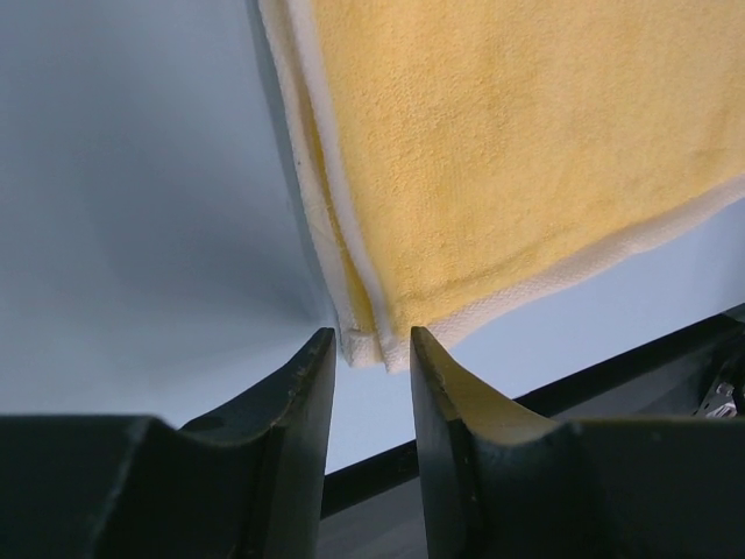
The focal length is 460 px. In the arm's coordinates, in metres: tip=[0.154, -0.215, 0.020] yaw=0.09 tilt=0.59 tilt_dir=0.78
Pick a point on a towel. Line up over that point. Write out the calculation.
Towel: pixel (492, 148)
Spot straight below the gripper: (352, 315)
Offset right in the image ≈ 0.055 m
Offset up in the image ≈ 0.052 m
Image right, in the arm's axes = (cos(yaw), sin(yaw)) = (cos(0.09), sin(0.09)) = (0.996, 0.090)
Image up, in the arm's axes = (-sin(yaw), cos(yaw)) = (-0.090, 0.996)
Move = offset right × image right + offset up × image up = 0.055 × (0.996, 0.090) + 0.052 × (-0.090, 0.996) = (0.050, 0.057) m
New position = tip + move = (0.154, -0.215) + (0.050, 0.057) = (0.204, -0.158) m
Distance to move = √(0.050² + 0.057²) = 0.076 m
Already lined up (within 0.02 m)? 0.076 ≥ 0.02, so no
